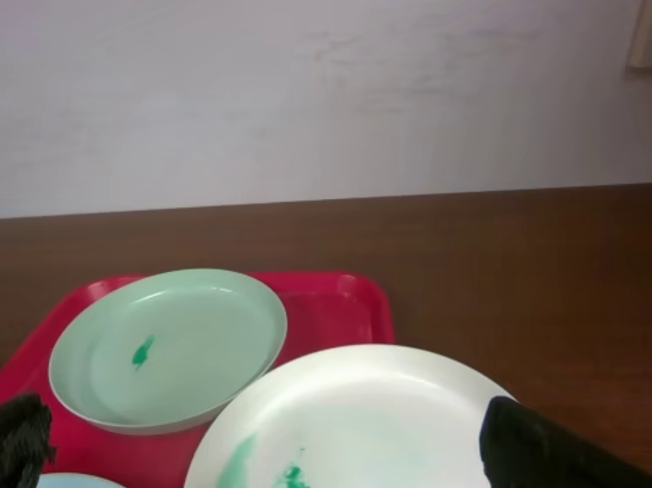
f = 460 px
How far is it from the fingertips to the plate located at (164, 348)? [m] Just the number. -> 0.301
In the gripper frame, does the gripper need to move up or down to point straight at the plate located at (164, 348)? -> down
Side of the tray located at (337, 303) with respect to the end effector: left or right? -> right
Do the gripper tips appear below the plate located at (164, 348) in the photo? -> yes
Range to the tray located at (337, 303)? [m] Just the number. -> 0.411
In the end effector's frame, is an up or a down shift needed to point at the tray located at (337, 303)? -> down
